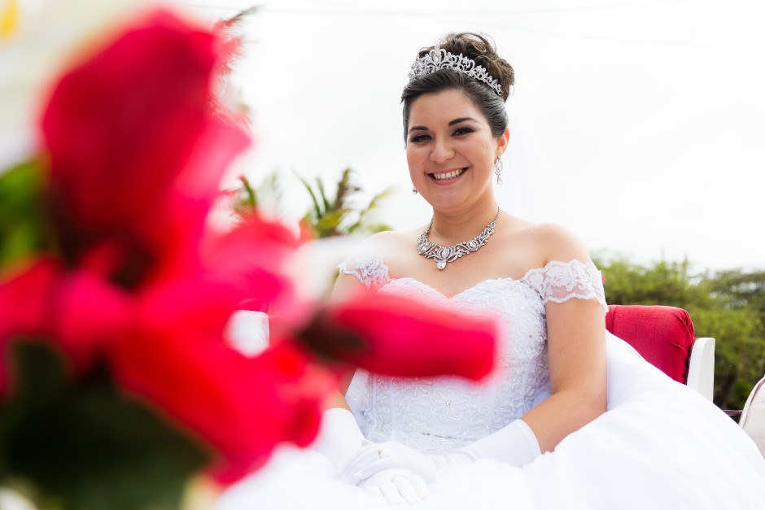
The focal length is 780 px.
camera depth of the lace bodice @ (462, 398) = 1.206 m.
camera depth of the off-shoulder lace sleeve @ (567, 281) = 1.197 m.
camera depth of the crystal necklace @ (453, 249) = 1.349 m.
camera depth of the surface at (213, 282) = 0.437 m.
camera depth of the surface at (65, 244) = 0.428 m.
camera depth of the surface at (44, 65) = 0.429 m.
